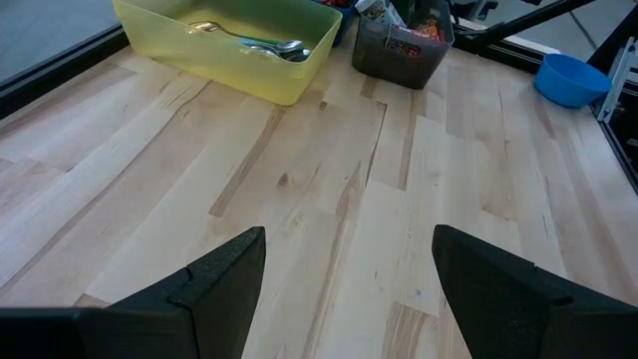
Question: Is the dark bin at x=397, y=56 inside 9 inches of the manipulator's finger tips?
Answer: no

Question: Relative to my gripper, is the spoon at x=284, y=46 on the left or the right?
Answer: Pretty sure it's left.

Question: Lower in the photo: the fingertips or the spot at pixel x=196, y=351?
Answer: In the photo, the spot at pixel x=196, y=351 appears lower than the fingertips.

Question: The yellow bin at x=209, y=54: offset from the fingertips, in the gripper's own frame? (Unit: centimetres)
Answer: You'd move 14.6 centimetres to the left, 6.8 centimetres up and 31.9 centimetres forward.

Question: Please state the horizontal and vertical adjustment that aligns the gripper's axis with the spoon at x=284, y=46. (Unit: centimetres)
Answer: In the tool frame, pointing the fingers straight at the spoon at x=284, y=46 calls for a shift of 6.6 centimetres to the left and 8.2 centimetres up.

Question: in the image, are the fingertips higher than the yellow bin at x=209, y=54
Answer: No.

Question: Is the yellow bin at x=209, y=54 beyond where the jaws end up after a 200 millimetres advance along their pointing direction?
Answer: yes

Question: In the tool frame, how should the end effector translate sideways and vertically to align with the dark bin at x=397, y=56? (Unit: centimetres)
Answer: In the gripper frame, pointing the fingers straight at the dark bin at x=397, y=56 calls for a shift of 9.8 centimetres to the right and 6.8 centimetres up.

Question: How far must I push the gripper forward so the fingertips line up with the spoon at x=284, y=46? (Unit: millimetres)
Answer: Approx. 415 millimetres.

